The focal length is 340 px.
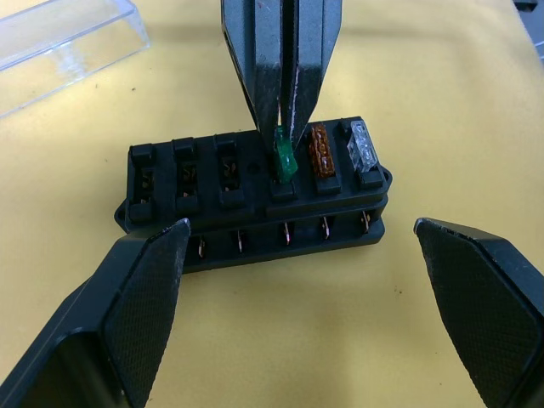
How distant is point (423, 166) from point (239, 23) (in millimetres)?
104

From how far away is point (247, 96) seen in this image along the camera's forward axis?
101 millimetres

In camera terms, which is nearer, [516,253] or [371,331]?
[516,253]

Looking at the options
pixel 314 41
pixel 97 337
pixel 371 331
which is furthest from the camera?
pixel 371 331

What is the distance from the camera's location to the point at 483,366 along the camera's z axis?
0.07 metres

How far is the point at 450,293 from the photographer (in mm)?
84

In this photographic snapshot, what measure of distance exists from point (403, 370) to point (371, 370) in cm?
1.1

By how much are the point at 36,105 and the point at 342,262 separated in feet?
0.58

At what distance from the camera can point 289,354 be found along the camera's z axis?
114 millimetres

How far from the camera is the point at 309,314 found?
0.398 feet

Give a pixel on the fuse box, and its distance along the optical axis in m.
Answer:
(254, 199), 0.113 m

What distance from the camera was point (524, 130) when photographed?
0.531ft

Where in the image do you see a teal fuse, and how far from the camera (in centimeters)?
[284,160], 10.8 centimeters

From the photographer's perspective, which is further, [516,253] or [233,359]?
[233,359]

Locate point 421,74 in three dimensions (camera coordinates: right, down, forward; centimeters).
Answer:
(8.2, -6.8, 18.2)

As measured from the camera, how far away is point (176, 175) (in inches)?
4.68

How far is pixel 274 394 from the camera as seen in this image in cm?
10.8

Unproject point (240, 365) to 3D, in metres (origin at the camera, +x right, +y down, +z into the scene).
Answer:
(-0.010, 0.057, 0.113)
